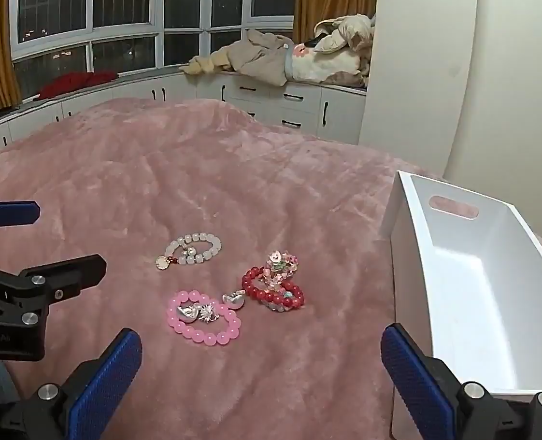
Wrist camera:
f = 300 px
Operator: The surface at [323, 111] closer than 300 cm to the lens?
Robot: yes
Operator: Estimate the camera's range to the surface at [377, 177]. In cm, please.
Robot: around 52.5 cm
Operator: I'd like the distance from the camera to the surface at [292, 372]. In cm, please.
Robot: around 22.6 cm
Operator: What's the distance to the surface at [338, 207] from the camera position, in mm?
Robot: around 435 mm
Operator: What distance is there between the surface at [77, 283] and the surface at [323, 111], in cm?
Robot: around 161.6 cm
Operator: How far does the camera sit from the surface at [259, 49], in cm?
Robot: around 164.9 cm
